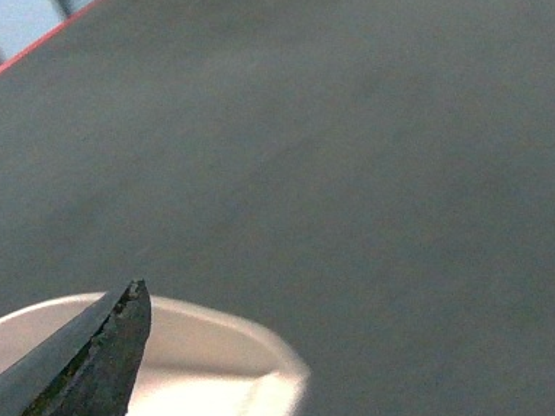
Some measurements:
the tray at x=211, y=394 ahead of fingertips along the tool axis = 0.116 metres
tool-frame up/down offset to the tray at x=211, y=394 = 0.192 metres down
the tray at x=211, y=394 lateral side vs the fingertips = left
